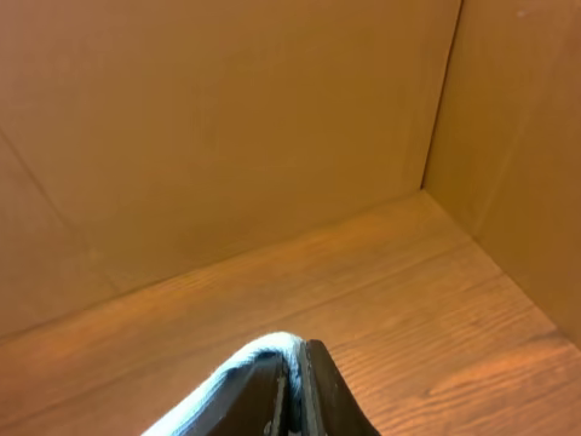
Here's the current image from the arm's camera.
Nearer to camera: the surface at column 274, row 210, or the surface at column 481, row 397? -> Going with the surface at column 481, row 397.
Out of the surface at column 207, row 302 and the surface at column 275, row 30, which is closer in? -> The surface at column 275, row 30.
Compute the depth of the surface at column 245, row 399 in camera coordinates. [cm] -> That's 6.4 cm.
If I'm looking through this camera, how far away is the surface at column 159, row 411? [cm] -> Approximately 60.1 cm.
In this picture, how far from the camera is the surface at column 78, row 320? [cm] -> That's 72.2 cm.
